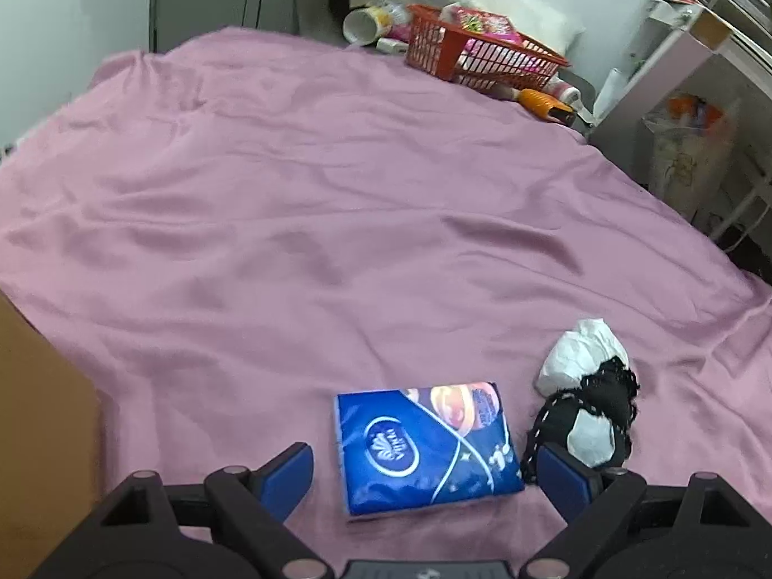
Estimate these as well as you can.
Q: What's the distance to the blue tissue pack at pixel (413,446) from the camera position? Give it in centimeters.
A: 15.8 centimeters.
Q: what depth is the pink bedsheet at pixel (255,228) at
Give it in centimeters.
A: 21.5 centimeters.
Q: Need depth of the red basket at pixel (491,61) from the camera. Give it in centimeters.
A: 40.9 centimeters.
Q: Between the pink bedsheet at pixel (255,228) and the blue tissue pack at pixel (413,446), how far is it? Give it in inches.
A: 6.0 inches.
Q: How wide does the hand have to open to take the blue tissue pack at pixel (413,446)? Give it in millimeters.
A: 69 millimeters.
